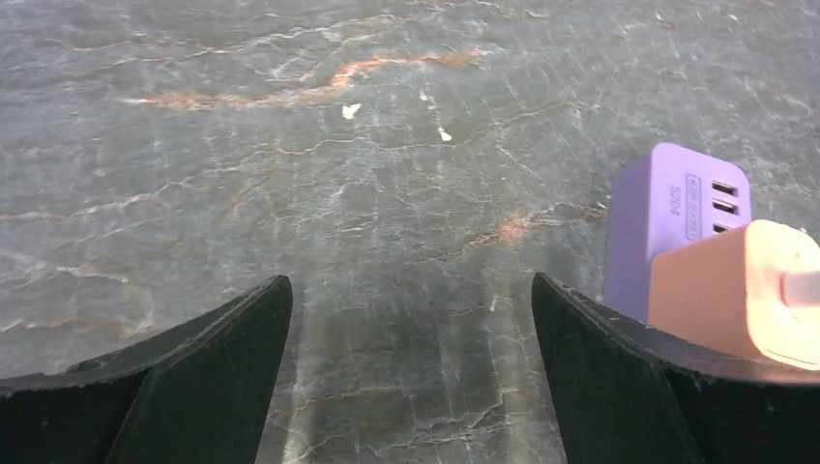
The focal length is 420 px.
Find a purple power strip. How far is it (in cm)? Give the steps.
Position in the image: (682, 198)
Edges: (604, 274), (723, 160)
Size in pixels = sqrt((723 - 604)**2 + (274 - 160)**2) = 165 px
True size ~ 7.5 cm
Depth = focal length * true size / size in pixels = 420 * 7.5 / 165 = 19.1 cm
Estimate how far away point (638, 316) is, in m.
0.163
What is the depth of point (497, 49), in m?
0.235
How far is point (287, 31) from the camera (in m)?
0.216
